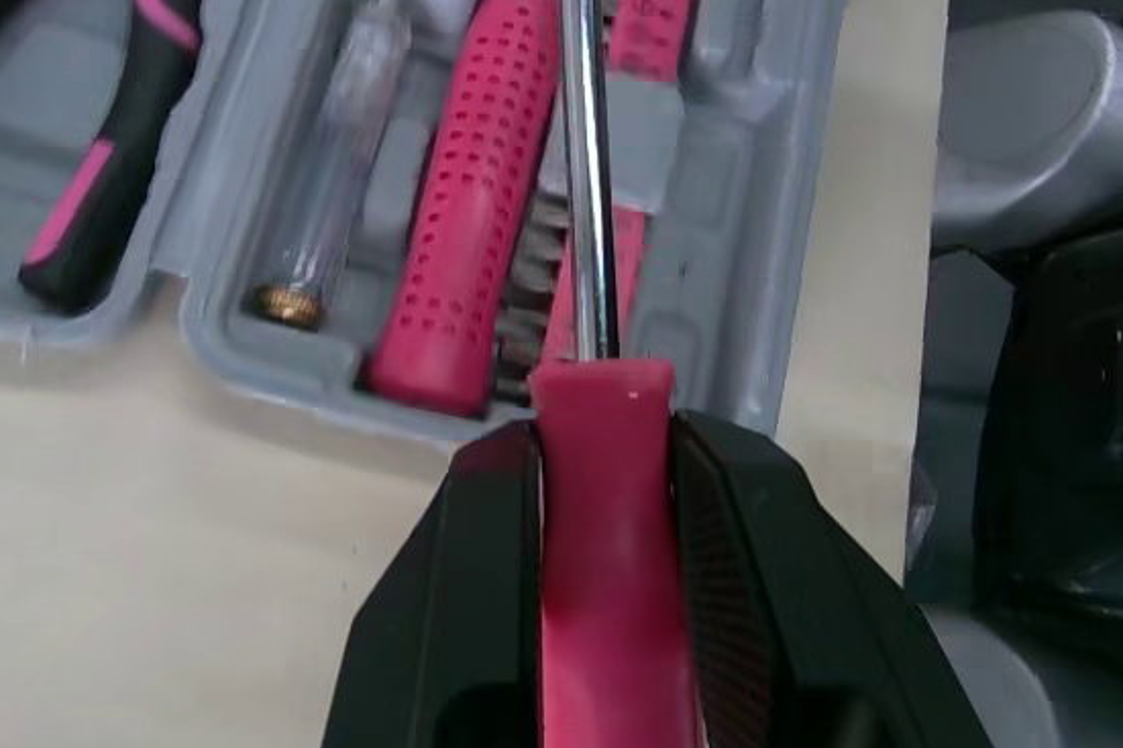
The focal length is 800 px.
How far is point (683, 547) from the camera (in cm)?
9.1
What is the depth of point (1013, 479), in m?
0.284
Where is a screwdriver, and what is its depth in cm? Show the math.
Pixel: (327, 192)
Endpoints: (326, 95), (388, 116)
Size in the image = sqrt((388 - 326)^2 + (116 - 95)^2) = 65 px
Physical size: about 1.4 cm
Depth = focal length * physical size / size in the image = 800 * 1.4 / 65 = 17.2 cm
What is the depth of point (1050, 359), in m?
0.277
